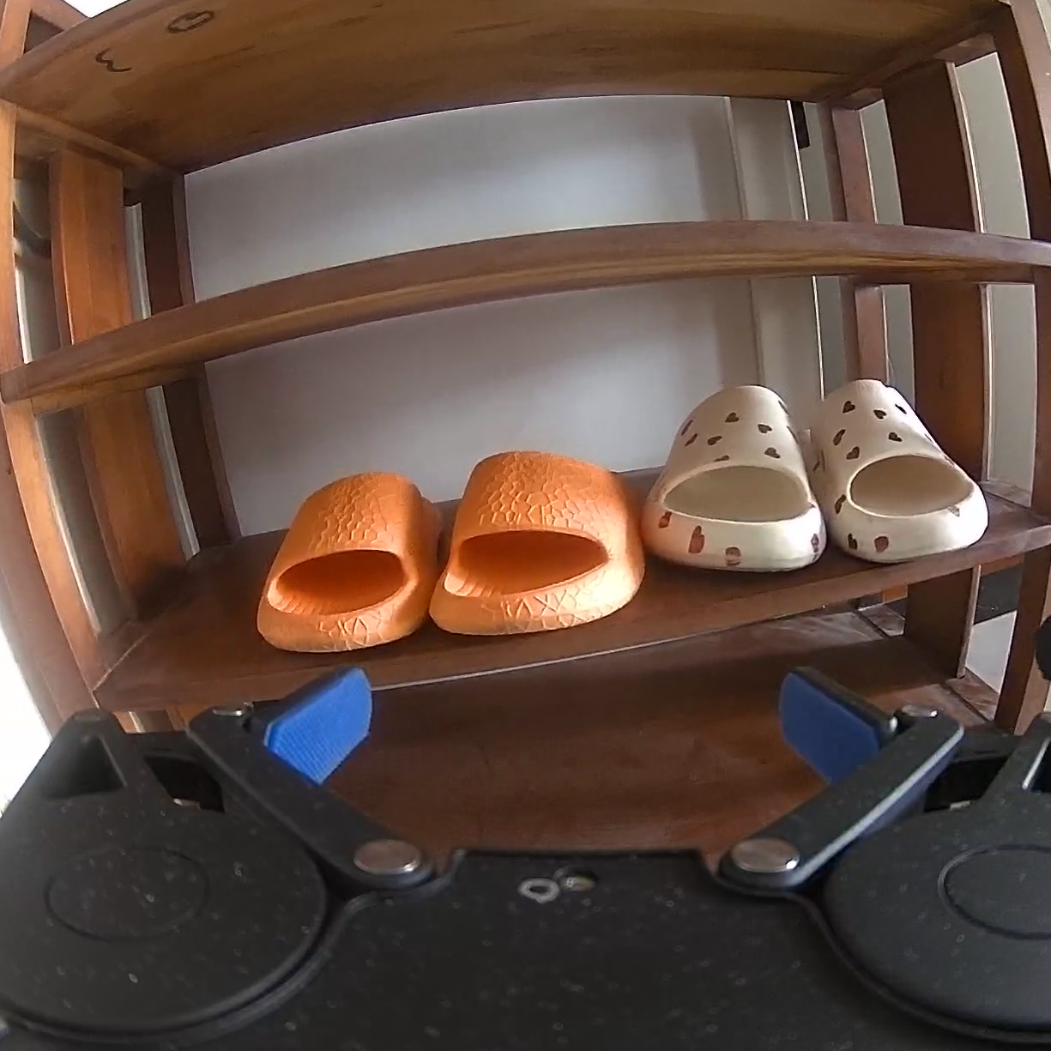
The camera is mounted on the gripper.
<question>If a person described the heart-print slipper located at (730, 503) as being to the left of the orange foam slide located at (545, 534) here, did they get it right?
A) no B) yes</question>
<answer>A</answer>
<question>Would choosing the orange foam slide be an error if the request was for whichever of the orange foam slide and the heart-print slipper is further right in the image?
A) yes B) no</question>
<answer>A</answer>
